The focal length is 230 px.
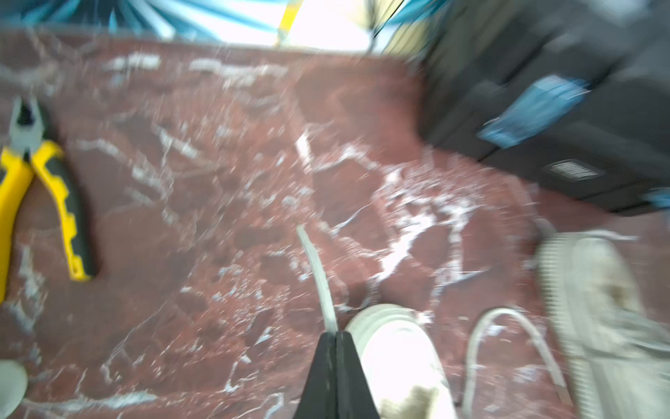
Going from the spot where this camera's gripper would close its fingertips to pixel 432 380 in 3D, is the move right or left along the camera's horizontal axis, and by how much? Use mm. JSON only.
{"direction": "right", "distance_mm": 81}

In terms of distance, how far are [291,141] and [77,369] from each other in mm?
266

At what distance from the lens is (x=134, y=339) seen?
0.637ft

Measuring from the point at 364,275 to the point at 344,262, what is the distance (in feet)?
0.083

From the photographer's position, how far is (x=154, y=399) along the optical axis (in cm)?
18.5

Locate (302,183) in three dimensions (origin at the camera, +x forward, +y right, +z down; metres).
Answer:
(0.276, -0.038, -0.028)

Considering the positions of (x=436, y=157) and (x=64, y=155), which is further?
(x=436, y=157)

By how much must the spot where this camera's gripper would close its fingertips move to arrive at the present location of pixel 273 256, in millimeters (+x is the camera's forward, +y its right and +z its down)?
(146, -63, -4)

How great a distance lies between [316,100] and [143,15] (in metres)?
0.237

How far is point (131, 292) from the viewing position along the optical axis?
8.03 inches

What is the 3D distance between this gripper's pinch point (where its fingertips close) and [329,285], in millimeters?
152

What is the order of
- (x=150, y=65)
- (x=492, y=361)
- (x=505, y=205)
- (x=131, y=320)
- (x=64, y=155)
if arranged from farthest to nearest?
(x=505, y=205)
(x=150, y=65)
(x=492, y=361)
(x=64, y=155)
(x=131, y=320)

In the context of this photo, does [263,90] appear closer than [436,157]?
Yes

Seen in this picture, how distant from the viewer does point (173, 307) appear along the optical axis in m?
0.208

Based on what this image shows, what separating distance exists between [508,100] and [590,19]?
70mm

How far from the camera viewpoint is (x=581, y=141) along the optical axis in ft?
0.857

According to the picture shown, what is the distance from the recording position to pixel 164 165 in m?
0.246

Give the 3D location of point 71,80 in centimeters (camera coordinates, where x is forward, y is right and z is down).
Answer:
(25.3, -28.4, -13.0)

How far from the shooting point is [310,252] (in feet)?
0.803

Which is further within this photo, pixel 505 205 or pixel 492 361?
pixel 505 205

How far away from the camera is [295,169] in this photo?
280mm

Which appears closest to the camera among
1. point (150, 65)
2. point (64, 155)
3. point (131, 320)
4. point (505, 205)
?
point (131, 320)

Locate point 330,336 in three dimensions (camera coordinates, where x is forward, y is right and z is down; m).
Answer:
(0.090, -0.001, 0.046)

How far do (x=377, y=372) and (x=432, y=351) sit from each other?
0.055 m

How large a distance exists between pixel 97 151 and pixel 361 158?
0.931 feet

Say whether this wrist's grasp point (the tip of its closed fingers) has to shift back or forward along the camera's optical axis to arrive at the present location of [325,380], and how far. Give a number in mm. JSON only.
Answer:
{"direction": "back", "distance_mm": 27}

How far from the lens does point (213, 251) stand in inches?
9.06
